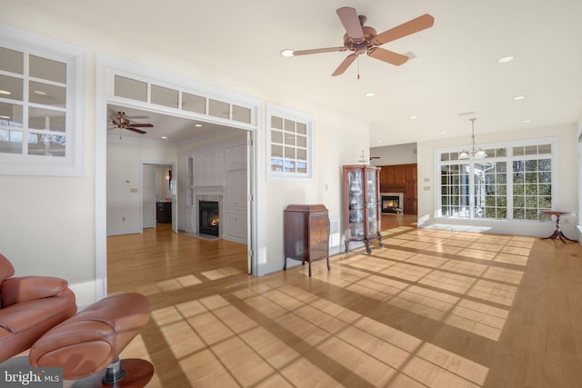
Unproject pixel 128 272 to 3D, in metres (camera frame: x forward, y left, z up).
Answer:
(4.21, 2.42, -1.17)

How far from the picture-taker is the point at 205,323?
2602 mm

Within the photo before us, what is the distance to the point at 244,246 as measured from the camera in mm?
6180

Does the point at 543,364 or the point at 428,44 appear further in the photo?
the point at 428,44

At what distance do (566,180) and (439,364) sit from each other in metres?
7.53

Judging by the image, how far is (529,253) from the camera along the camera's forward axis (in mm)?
5289

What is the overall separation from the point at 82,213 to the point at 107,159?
20.1 ft

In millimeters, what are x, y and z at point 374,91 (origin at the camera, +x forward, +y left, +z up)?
(4402, -1296, 1600)

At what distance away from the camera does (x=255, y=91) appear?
4070mm

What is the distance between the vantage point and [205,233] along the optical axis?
25.8 ft

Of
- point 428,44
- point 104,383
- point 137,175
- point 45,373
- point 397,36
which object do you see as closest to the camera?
point 45,373

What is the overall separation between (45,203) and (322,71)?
326 cm

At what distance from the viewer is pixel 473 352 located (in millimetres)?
2115

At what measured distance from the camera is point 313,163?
4.95m

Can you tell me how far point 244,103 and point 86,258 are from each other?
2592mm

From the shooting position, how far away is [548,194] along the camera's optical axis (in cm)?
707

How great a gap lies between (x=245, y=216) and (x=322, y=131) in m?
2.64

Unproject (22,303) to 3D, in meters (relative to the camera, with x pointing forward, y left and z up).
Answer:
(1.81, 1.72, -0.70)

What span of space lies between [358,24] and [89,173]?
2.69m

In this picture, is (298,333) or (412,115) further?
(412,115)

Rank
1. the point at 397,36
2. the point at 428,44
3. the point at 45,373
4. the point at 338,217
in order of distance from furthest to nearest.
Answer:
the point at 338,217 > the point at 428,44 > the point at 397,36 > the point at 45,373

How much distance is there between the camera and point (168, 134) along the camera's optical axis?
24.6 feet

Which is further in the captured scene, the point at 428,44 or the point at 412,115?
the point at 412,115
